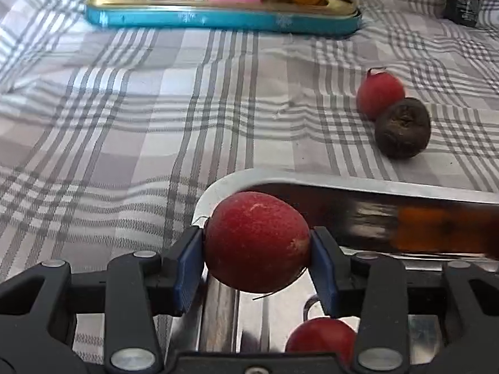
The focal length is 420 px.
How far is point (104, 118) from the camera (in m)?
0.274
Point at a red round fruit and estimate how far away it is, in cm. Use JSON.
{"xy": [256, 241], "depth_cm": 13.2}
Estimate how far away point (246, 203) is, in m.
0.142
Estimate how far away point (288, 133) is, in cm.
28.4
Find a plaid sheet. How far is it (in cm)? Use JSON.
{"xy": [30, 109], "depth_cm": 26.9}
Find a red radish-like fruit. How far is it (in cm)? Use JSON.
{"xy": [380, 92], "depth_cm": 29.4}
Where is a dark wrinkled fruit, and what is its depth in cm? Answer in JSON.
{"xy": [402, 127], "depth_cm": 26.8}
